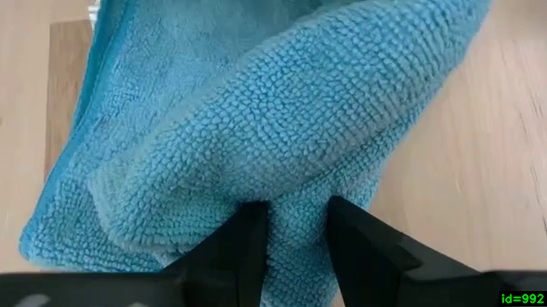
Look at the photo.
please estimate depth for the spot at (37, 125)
approximately 11.4 cm
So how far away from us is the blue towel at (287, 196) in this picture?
approximately 9.4 cm
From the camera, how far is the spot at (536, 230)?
approximately 10.9 cm
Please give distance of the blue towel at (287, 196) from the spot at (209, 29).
approximately 7.1 cm
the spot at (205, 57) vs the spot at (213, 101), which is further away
the spot at (205, 57)
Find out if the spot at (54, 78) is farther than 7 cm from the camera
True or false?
true
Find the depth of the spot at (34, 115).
approximately 11.4 cm
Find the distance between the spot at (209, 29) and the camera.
approximately 11.8 cm
